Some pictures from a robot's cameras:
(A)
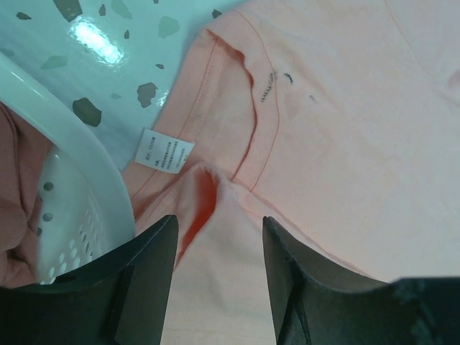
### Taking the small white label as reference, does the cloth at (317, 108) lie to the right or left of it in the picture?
Right

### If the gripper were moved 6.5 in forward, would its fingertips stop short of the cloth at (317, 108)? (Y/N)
N

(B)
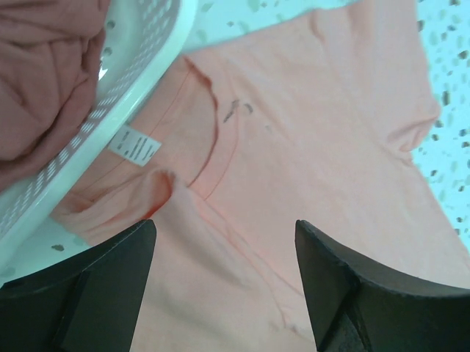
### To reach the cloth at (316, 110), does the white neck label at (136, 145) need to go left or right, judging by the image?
Right

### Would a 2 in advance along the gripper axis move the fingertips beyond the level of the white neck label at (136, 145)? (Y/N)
N

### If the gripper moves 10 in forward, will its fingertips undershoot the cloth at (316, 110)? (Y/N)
N

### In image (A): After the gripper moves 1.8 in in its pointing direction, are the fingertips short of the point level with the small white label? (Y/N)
Y

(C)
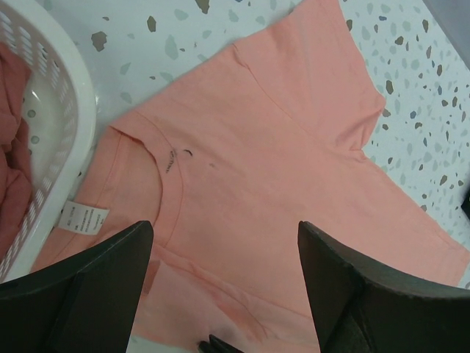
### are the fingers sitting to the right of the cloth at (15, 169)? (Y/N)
Y

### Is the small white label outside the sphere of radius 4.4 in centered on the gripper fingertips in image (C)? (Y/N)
Y

